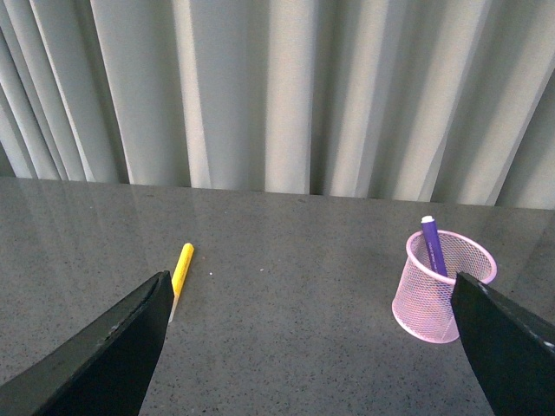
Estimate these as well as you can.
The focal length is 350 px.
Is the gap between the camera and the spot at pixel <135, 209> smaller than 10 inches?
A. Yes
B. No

B.

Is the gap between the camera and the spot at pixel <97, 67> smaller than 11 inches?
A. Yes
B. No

B.

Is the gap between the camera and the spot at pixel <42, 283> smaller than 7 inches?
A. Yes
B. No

B.

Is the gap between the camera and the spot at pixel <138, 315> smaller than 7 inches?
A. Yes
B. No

A.

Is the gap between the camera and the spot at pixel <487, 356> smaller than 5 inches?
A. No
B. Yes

B.

